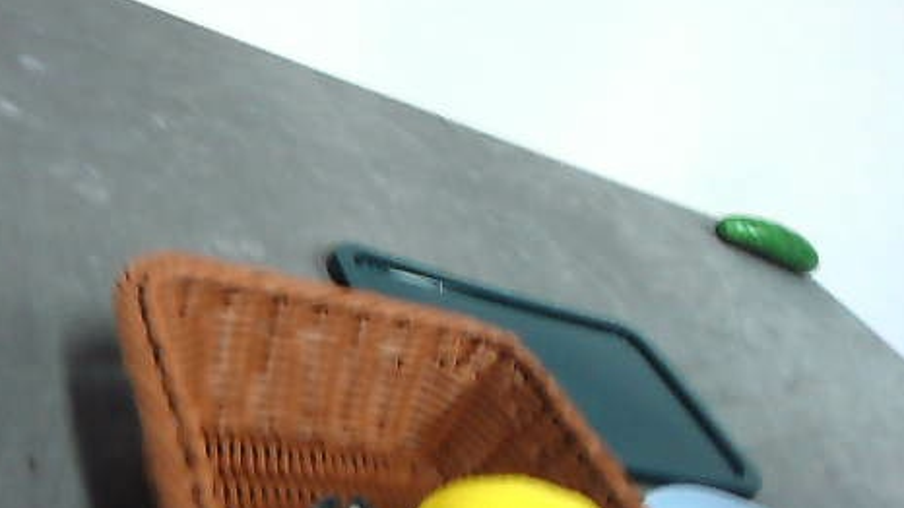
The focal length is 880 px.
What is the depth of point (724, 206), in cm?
109.3
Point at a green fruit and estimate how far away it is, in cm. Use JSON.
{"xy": [751, 233], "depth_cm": 104.1}
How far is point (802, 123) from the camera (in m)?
1.032
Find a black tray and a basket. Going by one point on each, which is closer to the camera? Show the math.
Black tray: at (645, 412), depth ≈ 55.8 cm
Basket: at (286, 392), depth ≈ 34.9 cm
Depths: 34.9 < 55.8
Closer to the camera: basket
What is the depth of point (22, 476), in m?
0.288
